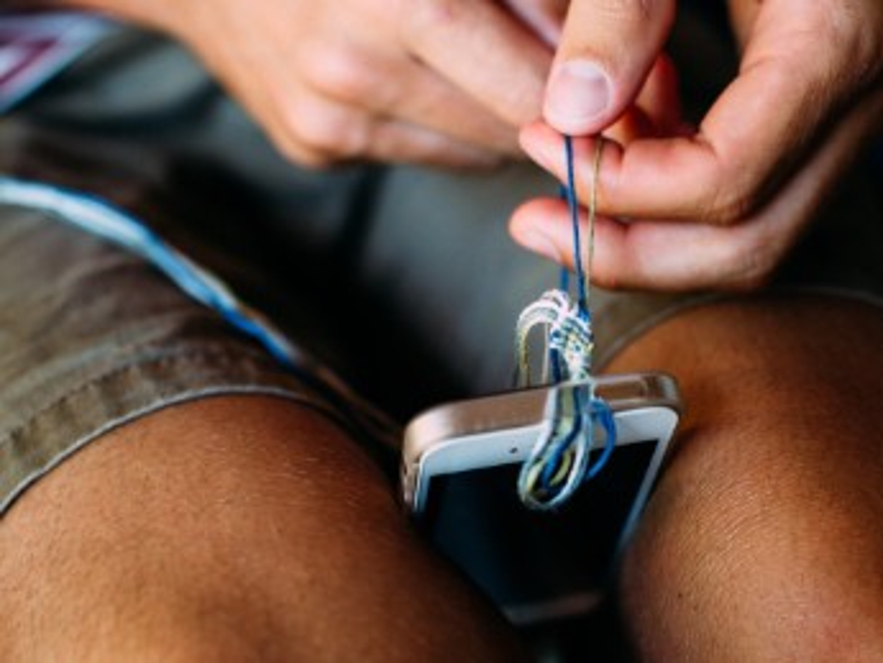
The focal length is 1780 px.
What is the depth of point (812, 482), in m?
0.400
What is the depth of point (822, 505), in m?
0.396
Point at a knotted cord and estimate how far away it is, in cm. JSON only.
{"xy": [564, 372], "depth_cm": 41.4}
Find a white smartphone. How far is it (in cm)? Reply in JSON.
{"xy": [495, 513], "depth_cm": 42.3}
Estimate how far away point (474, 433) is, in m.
0.372
